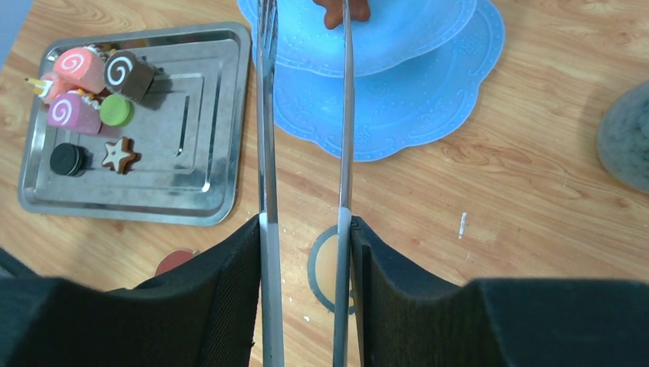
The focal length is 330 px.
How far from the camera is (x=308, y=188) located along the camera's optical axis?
368 mm

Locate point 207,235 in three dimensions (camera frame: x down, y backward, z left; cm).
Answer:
(6.5, -39.3, 13.7)

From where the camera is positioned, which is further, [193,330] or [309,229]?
[309,229]

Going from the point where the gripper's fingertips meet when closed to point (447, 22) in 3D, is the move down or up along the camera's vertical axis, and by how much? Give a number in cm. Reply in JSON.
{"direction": "up", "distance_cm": 13.6}

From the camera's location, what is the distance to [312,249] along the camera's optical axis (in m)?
0.36

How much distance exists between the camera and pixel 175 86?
0.43 m

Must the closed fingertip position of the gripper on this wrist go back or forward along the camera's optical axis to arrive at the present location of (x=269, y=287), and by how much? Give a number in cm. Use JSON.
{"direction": "back", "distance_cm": 2.6}

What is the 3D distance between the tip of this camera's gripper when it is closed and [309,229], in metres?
0.21

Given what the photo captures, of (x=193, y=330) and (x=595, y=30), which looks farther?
(x=595, y=30)

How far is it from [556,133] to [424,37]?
17.5 centimetres

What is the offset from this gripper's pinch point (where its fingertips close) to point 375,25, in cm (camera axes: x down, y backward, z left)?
(-14.2, -10.8, -4.8)

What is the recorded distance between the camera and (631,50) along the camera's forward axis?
306mm

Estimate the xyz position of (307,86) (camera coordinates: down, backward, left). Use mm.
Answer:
(-109, -379, 16)

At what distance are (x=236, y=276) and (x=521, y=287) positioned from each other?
7.3 centimetres

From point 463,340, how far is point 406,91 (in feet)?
1.13

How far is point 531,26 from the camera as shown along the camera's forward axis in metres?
0.33

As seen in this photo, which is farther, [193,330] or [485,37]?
[485,37]

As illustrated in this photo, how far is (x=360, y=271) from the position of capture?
9.6 cm

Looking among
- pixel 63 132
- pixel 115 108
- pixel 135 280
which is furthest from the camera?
pixel 63 132

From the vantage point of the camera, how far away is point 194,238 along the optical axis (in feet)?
1.30

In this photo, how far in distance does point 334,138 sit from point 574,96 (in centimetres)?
23.6

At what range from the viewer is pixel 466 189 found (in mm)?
326

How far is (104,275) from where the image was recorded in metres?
0.42

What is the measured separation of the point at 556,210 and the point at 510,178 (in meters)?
0.05

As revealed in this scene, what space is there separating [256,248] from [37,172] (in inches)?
21.10

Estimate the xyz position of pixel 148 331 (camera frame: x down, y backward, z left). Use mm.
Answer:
(23, -50, 26)

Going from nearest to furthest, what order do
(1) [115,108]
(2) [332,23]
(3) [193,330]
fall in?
(3) [193,330] < (2) [332,23] < (1) [115,108]
